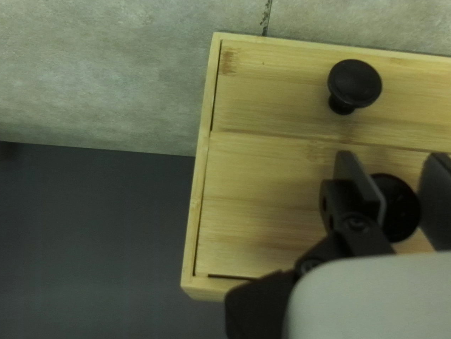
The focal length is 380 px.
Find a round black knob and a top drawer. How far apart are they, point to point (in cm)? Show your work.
Round black knob: pixel (355, 84), depth ~ 21.0 cm
Top drawer: pixel (270, 90), depth ~ 22.8 cm
Gap in the image plane ~ 4.5 cm
Depth gap = 22.8 - 21.0 = 1.8 cm
Distance = sqrt(gap in the image plane**2 + depth gap**2) = sqrt(4.5**2 + 1.8**2) = 4.8 cm
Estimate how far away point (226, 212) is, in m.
0.19
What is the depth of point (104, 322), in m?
0.44
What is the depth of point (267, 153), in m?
0.20
